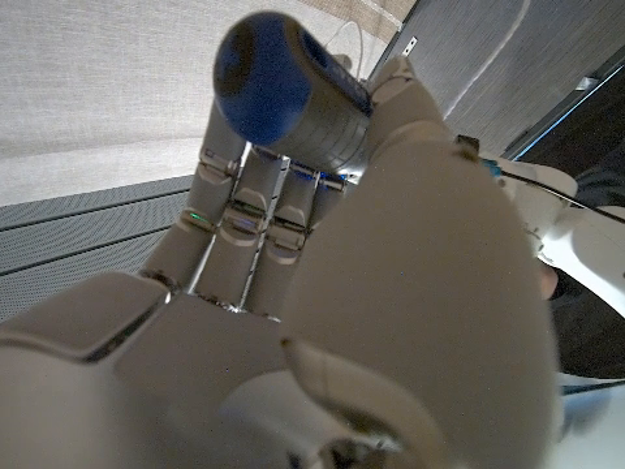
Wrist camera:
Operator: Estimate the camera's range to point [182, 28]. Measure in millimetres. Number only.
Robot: 529
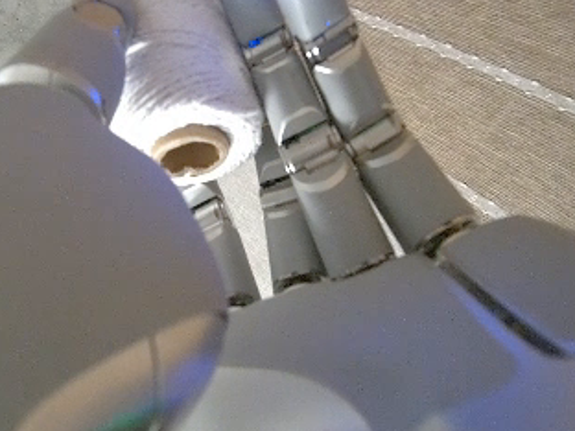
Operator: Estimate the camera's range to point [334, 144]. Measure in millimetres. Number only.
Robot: 115
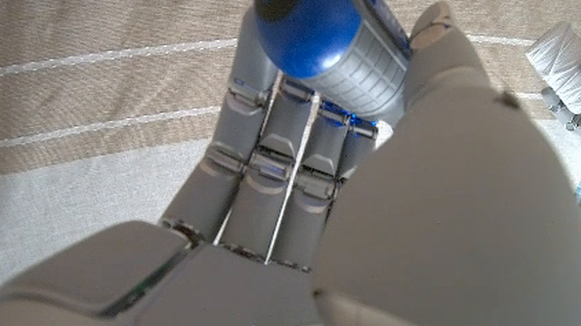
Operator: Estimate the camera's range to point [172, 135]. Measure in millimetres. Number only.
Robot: 650
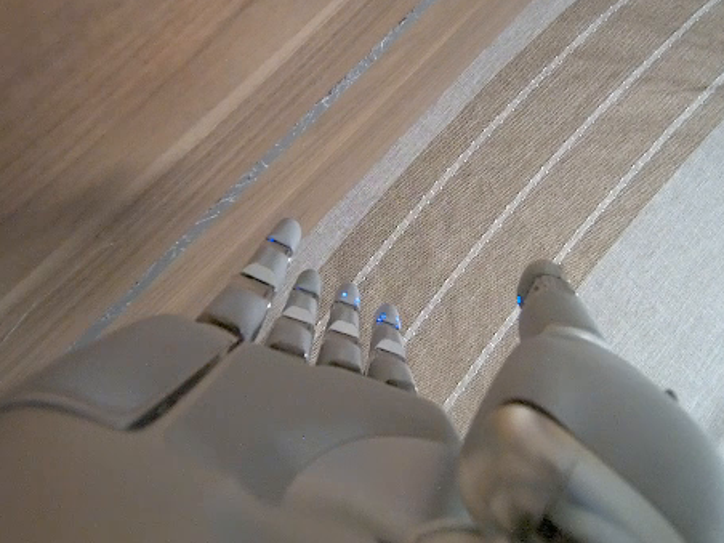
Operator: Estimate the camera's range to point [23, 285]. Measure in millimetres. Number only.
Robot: 184
